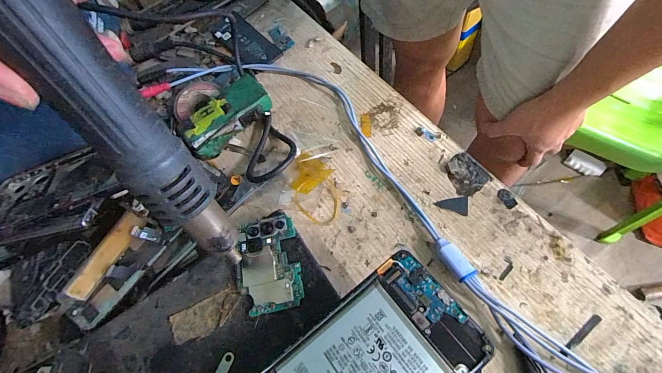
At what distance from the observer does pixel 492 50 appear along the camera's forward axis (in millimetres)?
472

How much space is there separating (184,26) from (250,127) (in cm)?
18.0

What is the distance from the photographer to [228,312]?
219mm

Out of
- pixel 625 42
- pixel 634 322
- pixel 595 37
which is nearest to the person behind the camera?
pixel 634 322

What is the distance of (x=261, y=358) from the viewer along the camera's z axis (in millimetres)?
205

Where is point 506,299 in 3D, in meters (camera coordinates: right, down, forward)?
(0.121, 0.078, 0.220)

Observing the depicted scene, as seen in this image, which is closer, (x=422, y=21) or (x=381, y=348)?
(x=381, y=348)

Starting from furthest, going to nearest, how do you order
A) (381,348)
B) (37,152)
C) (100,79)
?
(37,152) > (381,348) > (100,79)

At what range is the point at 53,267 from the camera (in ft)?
0.84

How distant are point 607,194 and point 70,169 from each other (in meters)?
1.28

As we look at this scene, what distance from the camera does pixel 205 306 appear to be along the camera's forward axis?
224 millimetres

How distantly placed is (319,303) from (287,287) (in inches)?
0.95

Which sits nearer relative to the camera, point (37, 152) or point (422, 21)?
point (37, 152)

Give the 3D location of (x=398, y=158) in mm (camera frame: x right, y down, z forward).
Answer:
(59, -24, 279)

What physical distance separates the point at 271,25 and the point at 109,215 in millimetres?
266

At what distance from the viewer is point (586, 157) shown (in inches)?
39.82

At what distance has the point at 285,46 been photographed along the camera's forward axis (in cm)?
35.5

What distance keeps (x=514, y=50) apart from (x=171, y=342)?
0.52 metres

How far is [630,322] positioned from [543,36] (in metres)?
0.36

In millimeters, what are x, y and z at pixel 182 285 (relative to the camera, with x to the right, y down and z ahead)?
(-108, 72, 232)

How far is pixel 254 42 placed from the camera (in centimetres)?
35.9

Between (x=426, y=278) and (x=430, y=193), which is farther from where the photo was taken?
(x=430, y=193)

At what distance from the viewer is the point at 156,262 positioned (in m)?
0.26
